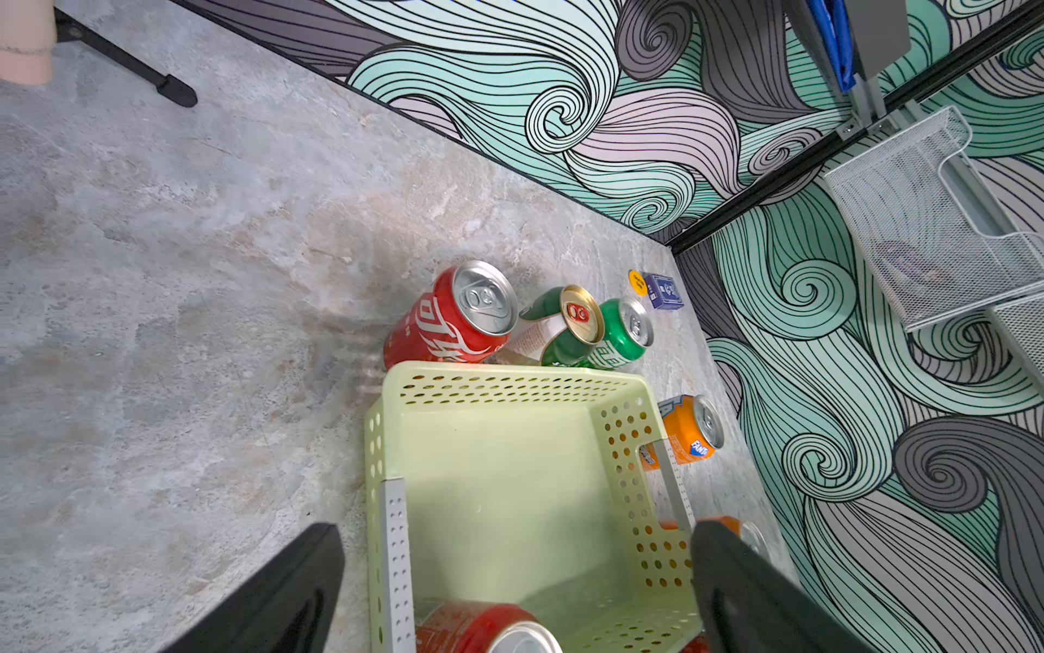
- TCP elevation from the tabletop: 20 centimeters
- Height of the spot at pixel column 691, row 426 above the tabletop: 11 centimeters
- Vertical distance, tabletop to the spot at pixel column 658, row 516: 6 centimeters
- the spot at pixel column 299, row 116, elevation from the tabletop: 0 centimeters
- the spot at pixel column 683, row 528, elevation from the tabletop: 8 centimeters
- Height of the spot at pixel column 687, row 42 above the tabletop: 24 centimeters
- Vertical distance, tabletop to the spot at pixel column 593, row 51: 17 centimeters
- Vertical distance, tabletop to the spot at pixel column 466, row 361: 9 centimeters
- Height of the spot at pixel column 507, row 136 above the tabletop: 2 centimeters
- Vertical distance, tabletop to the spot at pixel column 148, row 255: 0 centimeters
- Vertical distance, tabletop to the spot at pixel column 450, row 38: 8 centimeters
